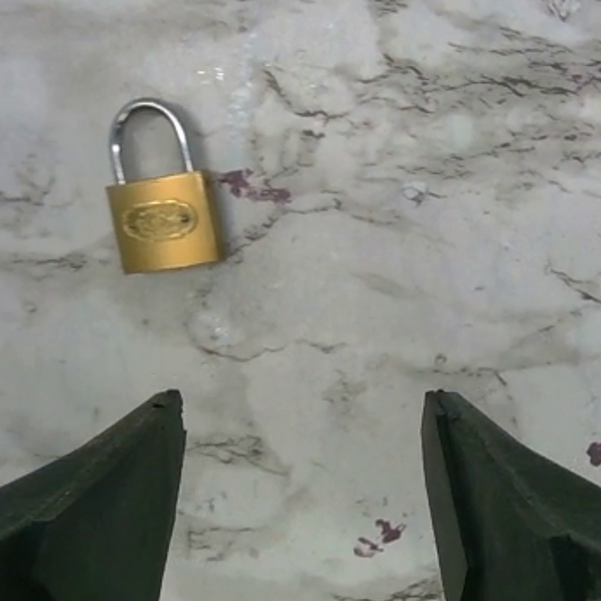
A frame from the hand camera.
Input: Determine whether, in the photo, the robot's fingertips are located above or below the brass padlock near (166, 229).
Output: Below.
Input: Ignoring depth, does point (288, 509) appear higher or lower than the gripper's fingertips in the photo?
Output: Lower.
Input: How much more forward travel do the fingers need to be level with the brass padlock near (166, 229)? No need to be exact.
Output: Approximately 4 inches.
